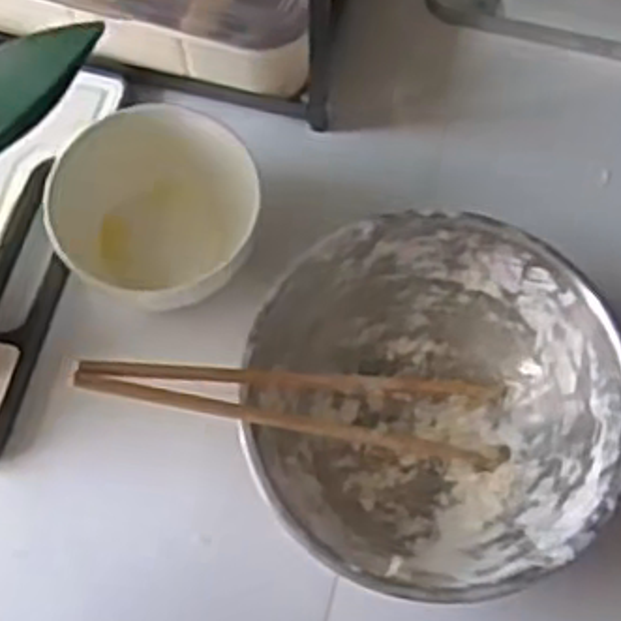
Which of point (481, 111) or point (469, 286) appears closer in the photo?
point (469, 286)

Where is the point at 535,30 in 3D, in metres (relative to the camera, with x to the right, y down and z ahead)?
(0.156, -0.193, 0.742)

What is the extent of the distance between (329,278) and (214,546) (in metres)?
0.152

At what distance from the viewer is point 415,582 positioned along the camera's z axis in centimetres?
52.5

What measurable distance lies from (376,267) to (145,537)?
0.617ft

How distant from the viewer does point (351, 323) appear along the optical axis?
0.629 meters

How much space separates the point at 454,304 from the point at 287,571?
0.172 meters

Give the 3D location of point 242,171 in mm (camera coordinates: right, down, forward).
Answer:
(-38, -78, 616)

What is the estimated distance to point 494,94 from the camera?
28.39 inches

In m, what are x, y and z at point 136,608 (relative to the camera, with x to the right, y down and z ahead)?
(-0.089, 0.151, 0.586)

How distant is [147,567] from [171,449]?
62 mm

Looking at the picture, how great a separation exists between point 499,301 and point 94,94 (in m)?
0.285

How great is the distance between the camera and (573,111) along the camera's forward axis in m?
0.711

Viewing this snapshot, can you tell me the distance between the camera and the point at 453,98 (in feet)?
2.390

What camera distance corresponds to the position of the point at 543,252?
1.892 feet

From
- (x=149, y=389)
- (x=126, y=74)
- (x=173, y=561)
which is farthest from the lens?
(x=126, y=74)

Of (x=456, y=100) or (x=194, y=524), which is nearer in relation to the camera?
(x=194, y=524)

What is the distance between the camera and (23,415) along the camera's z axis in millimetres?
624

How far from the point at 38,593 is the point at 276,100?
0.320 meters

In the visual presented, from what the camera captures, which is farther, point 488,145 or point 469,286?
point 488,145

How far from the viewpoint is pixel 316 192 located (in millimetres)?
682

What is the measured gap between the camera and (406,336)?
25.11 inches

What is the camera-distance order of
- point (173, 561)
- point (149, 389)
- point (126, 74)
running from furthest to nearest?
1. point (126, 74)
2. point (173, 561)
3. point (149, 389)
